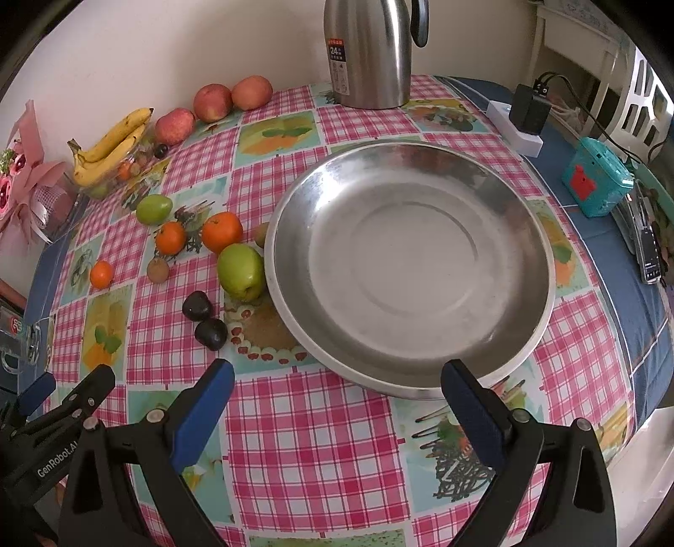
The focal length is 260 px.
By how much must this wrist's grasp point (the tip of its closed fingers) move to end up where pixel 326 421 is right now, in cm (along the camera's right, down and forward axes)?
(-0.8, 5.3, 2.9)

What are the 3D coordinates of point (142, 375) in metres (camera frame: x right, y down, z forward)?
(-0.185, 0.082, 0.185)

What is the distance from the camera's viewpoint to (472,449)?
0.134 metres

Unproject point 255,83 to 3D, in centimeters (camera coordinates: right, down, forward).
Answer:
(-13.6, -34.7, 31.7)

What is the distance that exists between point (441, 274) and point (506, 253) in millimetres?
69

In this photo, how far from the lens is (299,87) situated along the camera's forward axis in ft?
1.243

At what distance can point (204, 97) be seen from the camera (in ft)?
1.040

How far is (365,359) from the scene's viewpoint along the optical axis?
0.164 metres

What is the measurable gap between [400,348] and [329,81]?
49.3cm

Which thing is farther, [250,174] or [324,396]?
[250,174]

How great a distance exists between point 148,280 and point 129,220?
0.146 meters

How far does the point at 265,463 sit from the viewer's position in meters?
0.147

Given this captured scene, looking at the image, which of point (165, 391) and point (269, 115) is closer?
point (165, 391)

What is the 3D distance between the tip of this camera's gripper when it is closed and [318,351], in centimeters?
2.3

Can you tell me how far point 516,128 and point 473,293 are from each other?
0.268 meters

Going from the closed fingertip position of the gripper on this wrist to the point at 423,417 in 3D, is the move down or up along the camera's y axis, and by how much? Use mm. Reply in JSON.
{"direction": "down", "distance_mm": 49}

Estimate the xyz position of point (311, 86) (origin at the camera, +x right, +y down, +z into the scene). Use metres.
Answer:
(-0.047, -0.387, 0.378)

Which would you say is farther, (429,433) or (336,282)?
(336,282)

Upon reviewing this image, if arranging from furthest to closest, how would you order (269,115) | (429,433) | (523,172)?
(269,115) > (523,172) > (429,433)

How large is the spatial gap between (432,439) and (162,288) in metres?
0.275

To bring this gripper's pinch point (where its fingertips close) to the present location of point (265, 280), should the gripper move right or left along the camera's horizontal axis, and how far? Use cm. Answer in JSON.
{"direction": "left", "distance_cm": 5.5}

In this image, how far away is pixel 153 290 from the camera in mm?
223

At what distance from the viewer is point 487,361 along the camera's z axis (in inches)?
5.71

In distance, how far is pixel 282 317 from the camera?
16.1cm

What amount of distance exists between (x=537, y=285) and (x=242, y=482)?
0.885ft

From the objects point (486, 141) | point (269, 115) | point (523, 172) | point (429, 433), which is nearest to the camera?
point (429, 433)

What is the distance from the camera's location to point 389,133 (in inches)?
10.89
